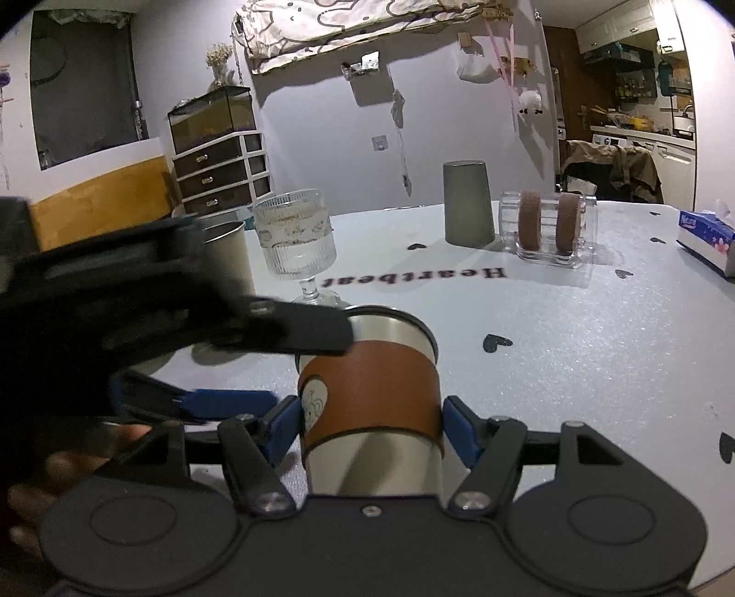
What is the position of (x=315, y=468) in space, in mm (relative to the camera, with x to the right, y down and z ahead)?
(-21, 53, 112)

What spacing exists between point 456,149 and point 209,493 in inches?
50.91

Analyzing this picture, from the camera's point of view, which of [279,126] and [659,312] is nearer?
[659,312]

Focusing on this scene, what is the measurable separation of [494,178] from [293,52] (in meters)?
0.907

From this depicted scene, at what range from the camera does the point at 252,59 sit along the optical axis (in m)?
0.979

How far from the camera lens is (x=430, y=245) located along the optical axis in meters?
0.474

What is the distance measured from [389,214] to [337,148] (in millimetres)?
717

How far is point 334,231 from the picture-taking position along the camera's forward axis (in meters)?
0.628

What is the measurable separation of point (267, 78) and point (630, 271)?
53.93 inches

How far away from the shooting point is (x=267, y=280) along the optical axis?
0.468m

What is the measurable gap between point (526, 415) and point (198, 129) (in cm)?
141.1

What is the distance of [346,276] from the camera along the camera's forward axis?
42.9 cm

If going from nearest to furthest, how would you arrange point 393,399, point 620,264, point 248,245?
point 393,399
point 620,264
point 248,245

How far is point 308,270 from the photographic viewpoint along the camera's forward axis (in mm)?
321

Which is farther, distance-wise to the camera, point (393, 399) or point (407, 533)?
point (393, 399)

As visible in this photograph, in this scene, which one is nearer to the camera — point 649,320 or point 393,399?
point 393,399

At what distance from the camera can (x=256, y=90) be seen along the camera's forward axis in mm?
1092

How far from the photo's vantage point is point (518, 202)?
397 mm

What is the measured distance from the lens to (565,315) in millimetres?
277

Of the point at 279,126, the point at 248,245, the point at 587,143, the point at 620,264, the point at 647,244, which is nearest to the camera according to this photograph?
the point at 620,264

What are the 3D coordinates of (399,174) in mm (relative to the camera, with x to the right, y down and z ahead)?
(91, -548, 1215)

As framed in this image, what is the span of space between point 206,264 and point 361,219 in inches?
24.27

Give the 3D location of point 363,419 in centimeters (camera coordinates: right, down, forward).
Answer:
(-0.4, 3.4, 11.4)
